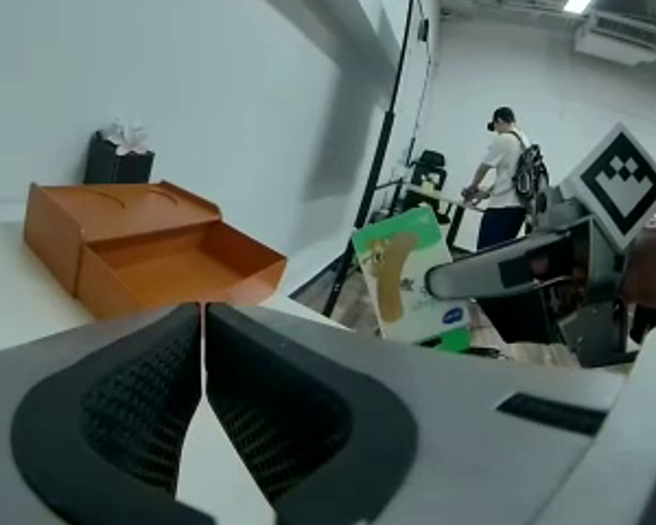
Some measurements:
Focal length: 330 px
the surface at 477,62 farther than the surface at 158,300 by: 440.8 centimetres
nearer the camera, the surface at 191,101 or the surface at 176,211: the surface at 176,211
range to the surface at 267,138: 129.2 centimetres
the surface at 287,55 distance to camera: 116.3 centimetres
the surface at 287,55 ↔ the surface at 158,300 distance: 114.7 centimetres
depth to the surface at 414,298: 31.2 centimetres
